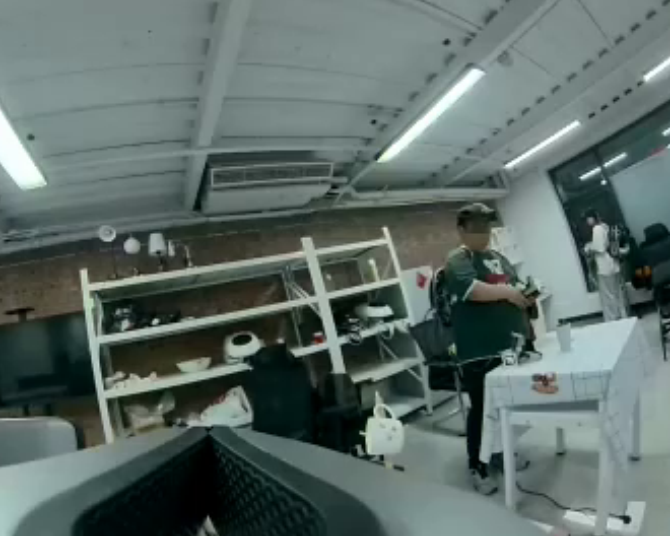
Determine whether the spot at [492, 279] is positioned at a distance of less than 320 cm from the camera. Yes.
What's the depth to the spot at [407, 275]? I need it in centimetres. The camera is 345.4 cm from the spot at [407, 275].
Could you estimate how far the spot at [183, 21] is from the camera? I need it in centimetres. Depth: 124.3 cm.
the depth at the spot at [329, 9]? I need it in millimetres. About 1586 mm.
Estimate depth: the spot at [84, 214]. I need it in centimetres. It's 237.4 cm away.
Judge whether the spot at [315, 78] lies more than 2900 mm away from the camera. No.
